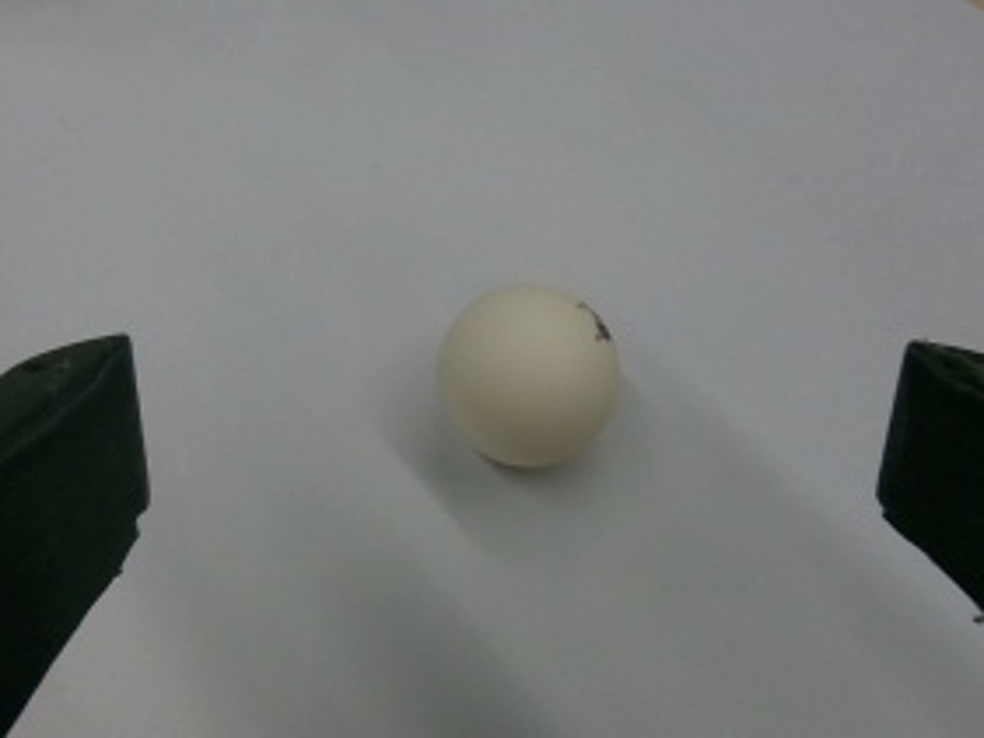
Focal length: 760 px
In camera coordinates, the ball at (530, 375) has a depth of 6.0 inches.
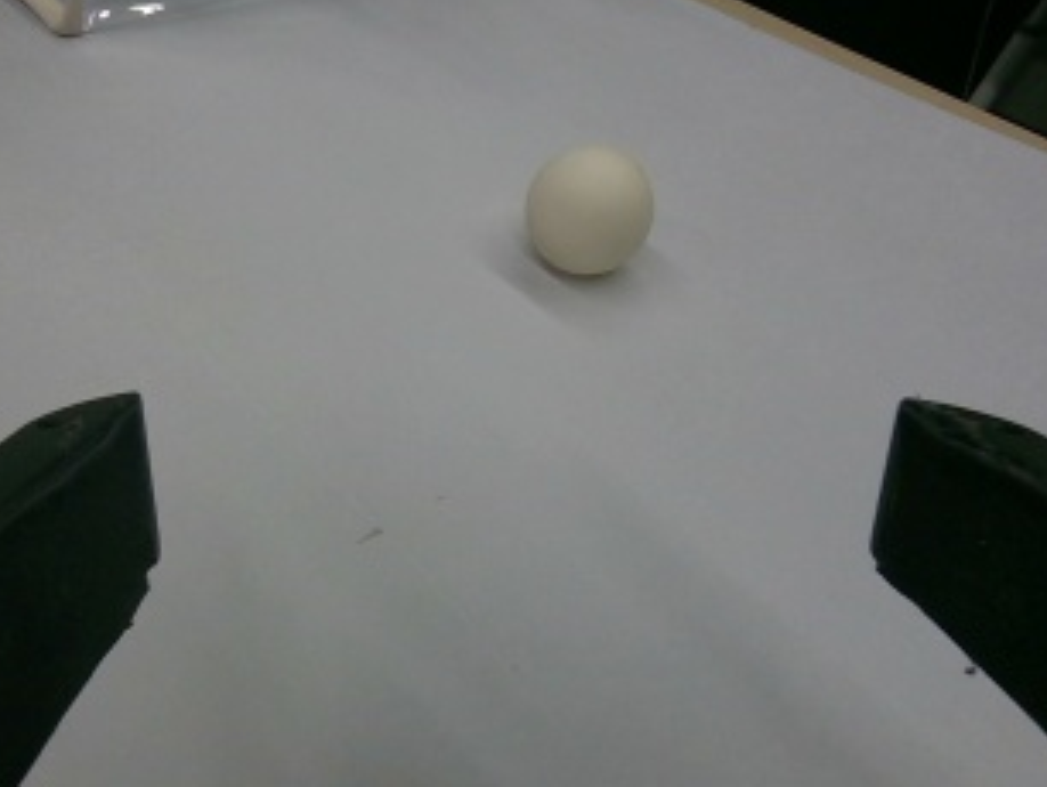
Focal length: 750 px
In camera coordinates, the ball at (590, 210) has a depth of 8.7 inches.
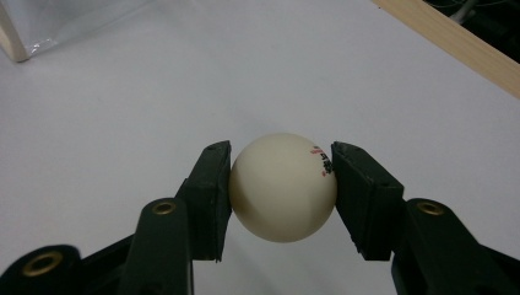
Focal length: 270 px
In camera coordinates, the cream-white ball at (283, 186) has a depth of 3.3 inches.
